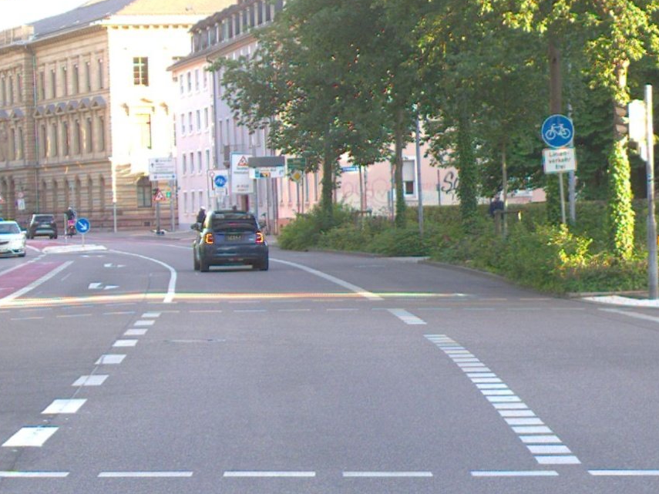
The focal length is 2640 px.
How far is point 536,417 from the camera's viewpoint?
758 inches

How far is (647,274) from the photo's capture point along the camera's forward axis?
43.5 meters

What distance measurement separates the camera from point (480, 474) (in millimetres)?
15316

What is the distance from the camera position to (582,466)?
1569 centimetres

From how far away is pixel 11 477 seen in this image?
15.0 m

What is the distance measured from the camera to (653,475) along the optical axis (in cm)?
1511

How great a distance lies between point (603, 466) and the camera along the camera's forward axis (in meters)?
15.7
